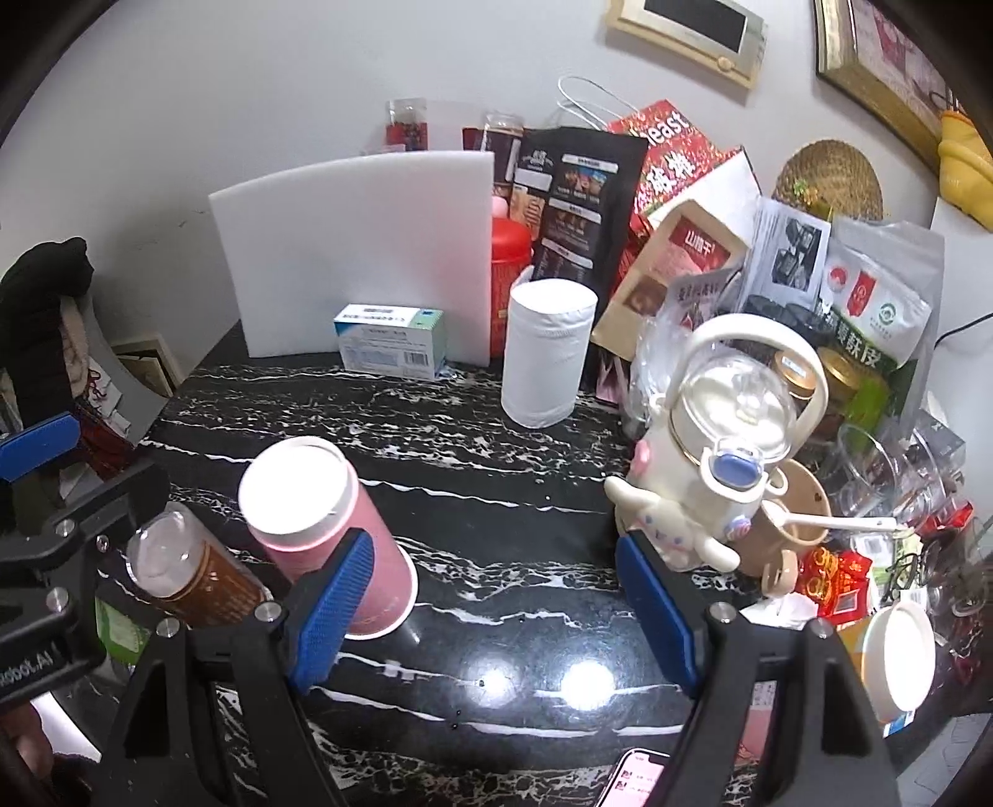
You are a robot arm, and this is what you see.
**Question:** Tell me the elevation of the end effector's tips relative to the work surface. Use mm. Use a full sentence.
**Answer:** The tool tip's height over the work surface is 166 mm.

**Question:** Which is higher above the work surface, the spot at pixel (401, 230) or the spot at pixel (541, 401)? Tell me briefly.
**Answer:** The one that's higher is the spot at pixel (401, 230).

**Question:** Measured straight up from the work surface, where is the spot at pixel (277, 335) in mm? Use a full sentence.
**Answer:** Measured up from the work surface, the spot at pixel (277, 335) is at 34 mm.

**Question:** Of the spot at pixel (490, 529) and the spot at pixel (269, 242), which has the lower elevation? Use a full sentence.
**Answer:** Of the spot at pixel (490, 529) and the spot at pixel (269, 242), the spot at pixel (490, 529) is lower.

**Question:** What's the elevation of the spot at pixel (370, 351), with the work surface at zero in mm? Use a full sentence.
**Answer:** Measured up from the work surface, the spot at pixel (370, 351) is at 36 mm.

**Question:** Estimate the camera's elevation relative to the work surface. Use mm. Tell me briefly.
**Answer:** The camera is 284 mm above the work surface.

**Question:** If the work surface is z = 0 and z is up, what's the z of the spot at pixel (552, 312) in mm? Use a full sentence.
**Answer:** The spot at pixel (552, 312) is 134 mm above the work surface.

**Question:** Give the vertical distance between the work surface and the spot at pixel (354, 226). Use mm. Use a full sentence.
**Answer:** The spot at pixel (354, 226) is 178 mm above the work surface.

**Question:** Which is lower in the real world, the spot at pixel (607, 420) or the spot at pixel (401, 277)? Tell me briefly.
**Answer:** The one that's lower is the spot at pixel (607, 420).

